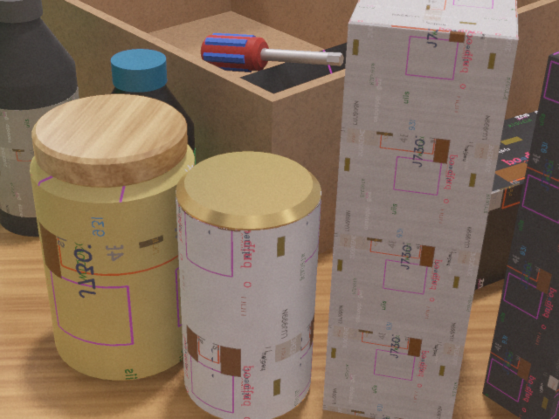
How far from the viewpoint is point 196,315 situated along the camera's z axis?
0.40 metres

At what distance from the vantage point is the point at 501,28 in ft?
1.08

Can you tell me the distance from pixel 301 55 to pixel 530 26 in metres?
0.17

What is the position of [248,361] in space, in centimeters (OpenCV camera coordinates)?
(-1.4, 7.1, 40.5)

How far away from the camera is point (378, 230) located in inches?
14.88

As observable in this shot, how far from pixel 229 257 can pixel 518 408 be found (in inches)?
6.83

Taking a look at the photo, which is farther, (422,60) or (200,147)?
(200,147)

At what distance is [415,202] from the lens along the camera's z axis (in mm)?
367

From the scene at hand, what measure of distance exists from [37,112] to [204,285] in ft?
0.65

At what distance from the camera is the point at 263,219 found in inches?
14.49

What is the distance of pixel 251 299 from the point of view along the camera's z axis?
386 millimetres

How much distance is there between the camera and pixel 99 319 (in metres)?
0.43

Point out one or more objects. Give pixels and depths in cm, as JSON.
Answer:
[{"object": "screwdriver", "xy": [256, 53], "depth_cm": 66.4}, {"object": "can", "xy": [248, 283], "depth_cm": 38.1}]

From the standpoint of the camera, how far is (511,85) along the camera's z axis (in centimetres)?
63.7

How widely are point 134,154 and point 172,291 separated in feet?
0.26

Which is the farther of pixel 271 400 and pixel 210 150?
pixel 210 150

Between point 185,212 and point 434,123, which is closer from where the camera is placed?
point 434,123

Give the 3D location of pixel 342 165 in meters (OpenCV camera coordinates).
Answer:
(0.027, -0.019, 0.365)
